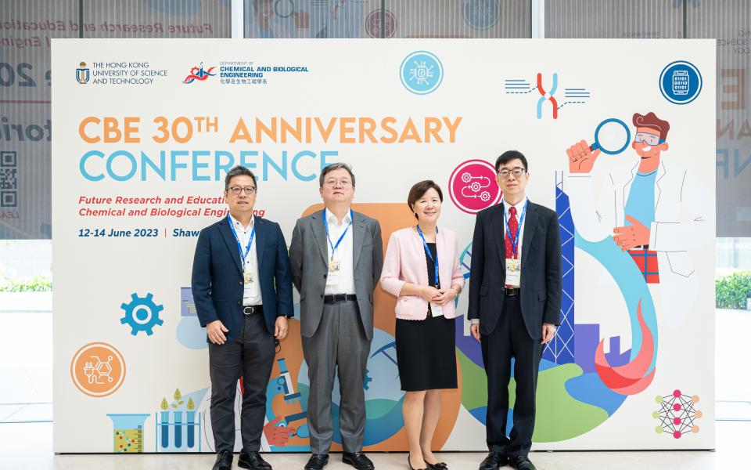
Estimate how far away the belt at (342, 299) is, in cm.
328.9
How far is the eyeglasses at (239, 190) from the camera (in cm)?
327.5
